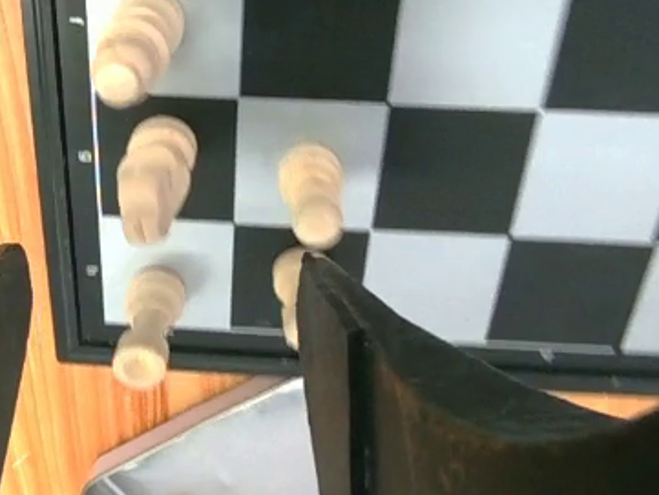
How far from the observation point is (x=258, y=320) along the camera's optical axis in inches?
8.79

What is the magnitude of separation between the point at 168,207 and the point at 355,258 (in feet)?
0.20

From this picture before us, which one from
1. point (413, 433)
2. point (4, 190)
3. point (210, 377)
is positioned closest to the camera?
point (413, 433)

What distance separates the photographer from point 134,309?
0.21 metres

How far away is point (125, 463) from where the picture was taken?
10.68 inches

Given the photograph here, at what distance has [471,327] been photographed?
22.9 cm

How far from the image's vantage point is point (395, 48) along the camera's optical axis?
181 millimetres

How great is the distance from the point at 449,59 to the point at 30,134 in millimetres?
114

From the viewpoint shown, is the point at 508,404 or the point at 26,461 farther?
the point at 26,461

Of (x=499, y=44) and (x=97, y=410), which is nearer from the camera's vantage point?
(x=499, y=44)

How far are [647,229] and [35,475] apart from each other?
0.22 metres

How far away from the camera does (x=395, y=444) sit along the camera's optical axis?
0.08 meters

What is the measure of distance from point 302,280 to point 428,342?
0.140 ft

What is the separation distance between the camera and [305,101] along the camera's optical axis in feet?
0.61

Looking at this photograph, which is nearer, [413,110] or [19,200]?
[413,110]

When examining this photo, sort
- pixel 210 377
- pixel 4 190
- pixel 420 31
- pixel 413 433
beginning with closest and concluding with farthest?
pixel 413 433 → pixel 420 31 → pixel 4 190 → pixel 210 377

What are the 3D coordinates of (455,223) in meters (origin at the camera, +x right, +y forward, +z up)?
(0.031, 0.209, 0.007)

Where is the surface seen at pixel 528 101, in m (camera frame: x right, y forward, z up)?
(0.046, 0.191, 0.035)

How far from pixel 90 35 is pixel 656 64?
129 millimetres

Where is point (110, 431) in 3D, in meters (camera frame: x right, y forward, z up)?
(-0.077, 0.274, -0.065)

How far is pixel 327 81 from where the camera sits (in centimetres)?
18.4

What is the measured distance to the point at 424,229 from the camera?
20.9 cm

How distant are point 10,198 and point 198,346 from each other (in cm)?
7.0
